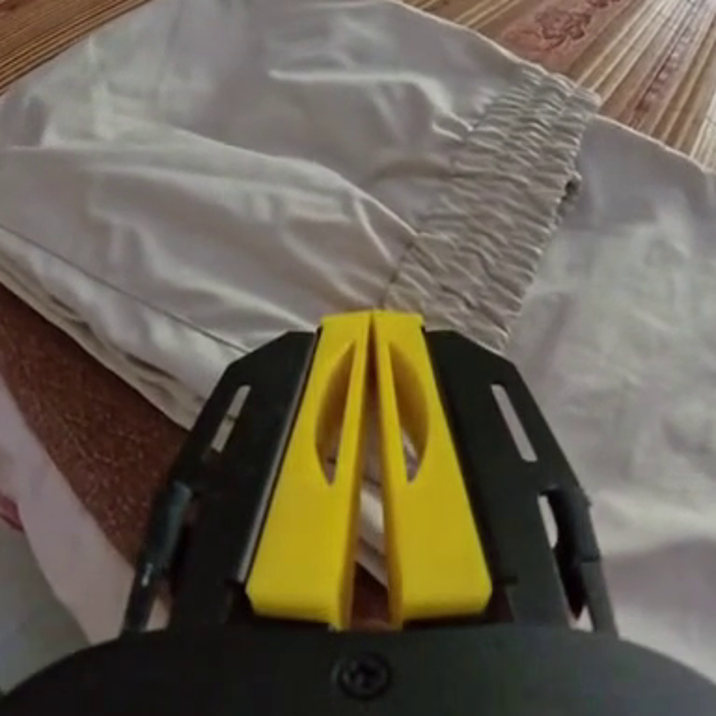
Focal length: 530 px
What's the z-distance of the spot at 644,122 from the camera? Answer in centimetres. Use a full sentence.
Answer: Seen from the camera, the spot at 644,122 lies at a depth of 35.3 centimeters.
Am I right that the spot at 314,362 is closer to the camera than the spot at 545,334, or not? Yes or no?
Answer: Yes.
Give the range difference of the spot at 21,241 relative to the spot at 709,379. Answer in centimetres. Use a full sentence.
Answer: Along the optical axis, the spot at 21,241 is offset behind the spot at 709,379 by 5.7 centimeters.
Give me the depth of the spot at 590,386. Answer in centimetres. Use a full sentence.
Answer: Looking through the camera, the spot at 590,386 is about 24.1 centimeters away.
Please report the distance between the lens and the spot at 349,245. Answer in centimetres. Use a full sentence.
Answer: In this image, the depth of the spot at 349,245 is roughly 28.7 centimeters.
